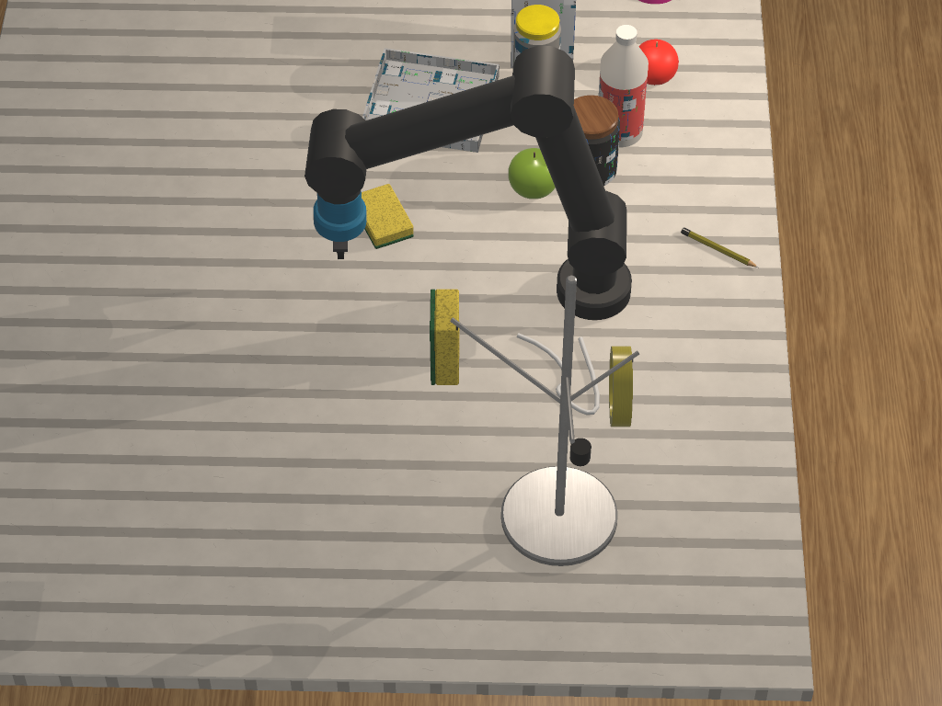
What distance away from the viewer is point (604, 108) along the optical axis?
3.368 metres

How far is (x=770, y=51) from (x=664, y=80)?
42.36 inches

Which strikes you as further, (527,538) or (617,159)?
(617,159)

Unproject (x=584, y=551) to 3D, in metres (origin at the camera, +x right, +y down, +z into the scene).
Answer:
(0.147, 0.257, 3.024)

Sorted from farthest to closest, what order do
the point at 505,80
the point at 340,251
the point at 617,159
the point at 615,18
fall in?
the point at 615,18
the point at 617,159
the point at 340,251
the point at 505,80

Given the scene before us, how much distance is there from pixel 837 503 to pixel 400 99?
1023 millimetres

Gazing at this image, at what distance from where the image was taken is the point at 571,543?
3031 mm

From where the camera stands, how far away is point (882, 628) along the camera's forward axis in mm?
3744

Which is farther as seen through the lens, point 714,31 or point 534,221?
point 714,31

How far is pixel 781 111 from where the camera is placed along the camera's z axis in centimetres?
445.5

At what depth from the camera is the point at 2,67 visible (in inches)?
141.39

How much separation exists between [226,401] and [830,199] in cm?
154.3

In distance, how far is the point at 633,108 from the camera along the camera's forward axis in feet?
11.235

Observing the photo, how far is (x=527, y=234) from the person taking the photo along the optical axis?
337.9 centimetres

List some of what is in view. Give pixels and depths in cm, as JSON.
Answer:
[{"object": "pencil", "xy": [717, 247], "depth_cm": 335.2}, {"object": "cap", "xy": [580, 452], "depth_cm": 269.0}]

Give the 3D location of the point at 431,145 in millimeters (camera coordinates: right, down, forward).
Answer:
(-51, -270, 3039)

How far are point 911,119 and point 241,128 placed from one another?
151.0 cm

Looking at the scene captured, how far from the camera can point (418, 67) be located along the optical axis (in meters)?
3.586
